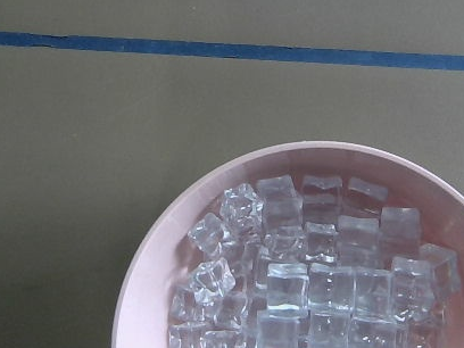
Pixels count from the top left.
[request] Check whether the ice located at <330, 282> measures more than 5 cm from side to side.
[reply] no
[request] What distance is the ice located at <330, 282> from the camera at, in centimetres? Round it.
[reply] approximately 29 cm
